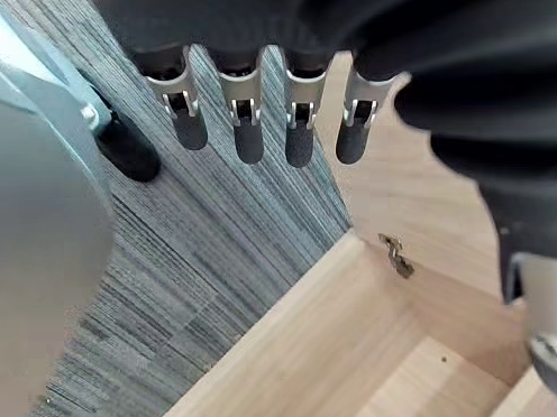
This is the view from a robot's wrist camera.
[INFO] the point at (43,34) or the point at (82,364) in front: The point at (43,34)
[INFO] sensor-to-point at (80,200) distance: 0.145 metres
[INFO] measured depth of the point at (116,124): 0.540 metres
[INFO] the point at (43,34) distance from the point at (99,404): 0.611 metres
